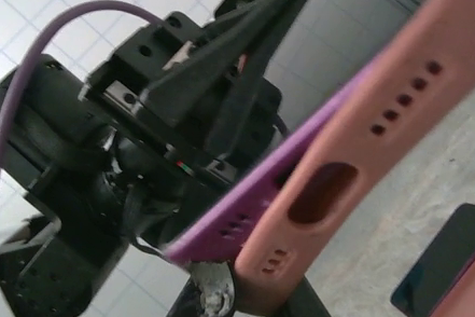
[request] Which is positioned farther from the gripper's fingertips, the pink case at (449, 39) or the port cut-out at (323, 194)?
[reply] The pink case.
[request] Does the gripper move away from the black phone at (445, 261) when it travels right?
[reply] Nope.
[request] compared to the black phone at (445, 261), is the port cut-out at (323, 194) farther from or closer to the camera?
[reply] Closer.
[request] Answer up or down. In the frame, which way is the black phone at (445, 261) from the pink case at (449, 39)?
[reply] Down.
